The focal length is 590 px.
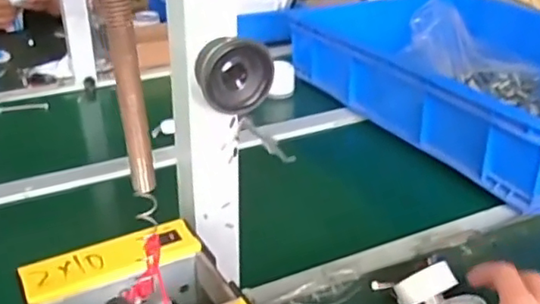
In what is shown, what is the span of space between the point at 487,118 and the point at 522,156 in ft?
0.204

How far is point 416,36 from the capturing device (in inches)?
39.81

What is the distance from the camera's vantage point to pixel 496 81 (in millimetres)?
953

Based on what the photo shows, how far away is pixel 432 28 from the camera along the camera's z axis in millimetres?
1029

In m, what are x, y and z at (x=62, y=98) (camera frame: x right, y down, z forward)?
(-0.392, -0.101, 1.106)

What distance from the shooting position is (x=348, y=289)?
1.919 feet

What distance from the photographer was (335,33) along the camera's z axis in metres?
1.016

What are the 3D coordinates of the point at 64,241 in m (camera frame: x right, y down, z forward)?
(-0.414, 0.180, 1.180)

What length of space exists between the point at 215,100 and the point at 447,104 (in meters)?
0.459

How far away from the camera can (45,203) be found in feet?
3.782

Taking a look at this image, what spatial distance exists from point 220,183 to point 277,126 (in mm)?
494

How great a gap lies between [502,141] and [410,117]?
15.9 centimetres

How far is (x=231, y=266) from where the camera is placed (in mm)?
516

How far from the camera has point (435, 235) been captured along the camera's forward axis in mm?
665

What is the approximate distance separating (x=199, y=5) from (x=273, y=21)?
70.9cm

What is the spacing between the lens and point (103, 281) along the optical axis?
1.321 ft

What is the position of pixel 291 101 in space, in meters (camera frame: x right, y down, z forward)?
(0.037, -0.091, 1.076)
